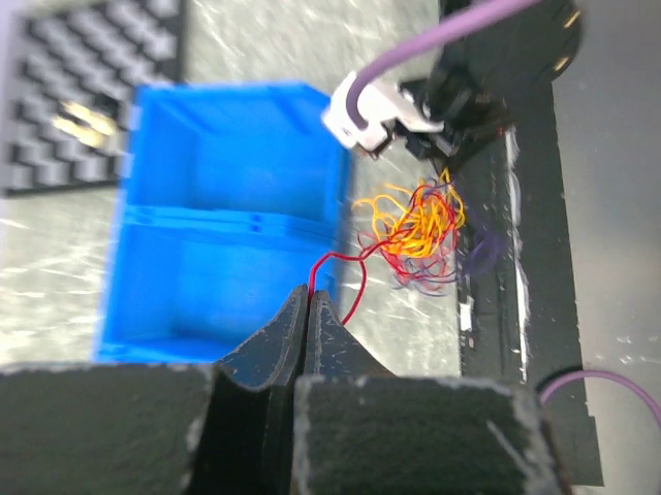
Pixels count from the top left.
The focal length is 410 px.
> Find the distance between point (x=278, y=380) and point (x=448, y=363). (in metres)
0.415m
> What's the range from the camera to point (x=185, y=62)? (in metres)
0.596m
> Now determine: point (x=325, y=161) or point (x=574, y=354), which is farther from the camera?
point (x=325, y=161)
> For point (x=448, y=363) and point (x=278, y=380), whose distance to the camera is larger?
point (x=448, y=363)
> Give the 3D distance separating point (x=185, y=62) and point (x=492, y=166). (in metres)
0.461m
